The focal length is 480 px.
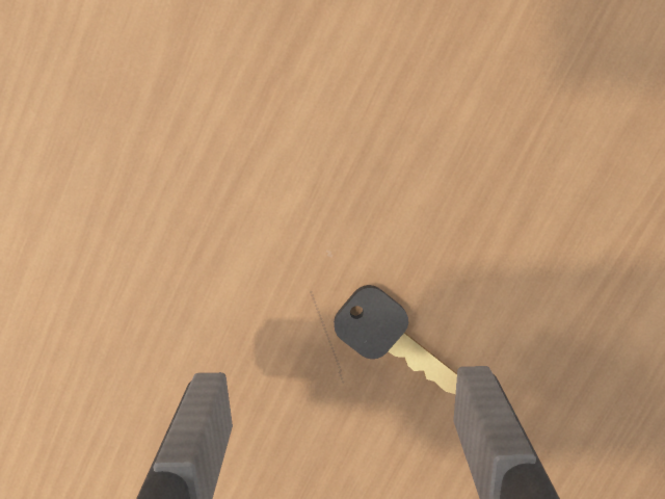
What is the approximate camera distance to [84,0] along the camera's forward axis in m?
0.12

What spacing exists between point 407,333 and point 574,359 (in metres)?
0.05

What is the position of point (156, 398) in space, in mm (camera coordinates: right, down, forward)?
(-53, 45, 144)

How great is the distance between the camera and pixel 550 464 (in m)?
0.15

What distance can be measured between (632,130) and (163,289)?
0.14 meters

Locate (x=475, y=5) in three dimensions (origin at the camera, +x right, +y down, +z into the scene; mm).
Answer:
(38, -65, 127)

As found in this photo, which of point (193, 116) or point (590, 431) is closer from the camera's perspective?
point (193, 116)

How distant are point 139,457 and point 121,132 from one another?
9.8 centimetres

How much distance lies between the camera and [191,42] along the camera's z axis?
0.13 m

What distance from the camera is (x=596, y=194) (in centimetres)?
13.7

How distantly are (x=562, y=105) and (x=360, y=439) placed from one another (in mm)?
115

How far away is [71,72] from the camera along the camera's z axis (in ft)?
0.42

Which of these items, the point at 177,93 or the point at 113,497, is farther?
the point at 113,497

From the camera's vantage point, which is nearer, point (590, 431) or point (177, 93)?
point (177, 93)

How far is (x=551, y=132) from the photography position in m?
0.13

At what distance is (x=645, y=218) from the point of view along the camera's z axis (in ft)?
0.46

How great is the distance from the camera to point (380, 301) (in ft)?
0.45
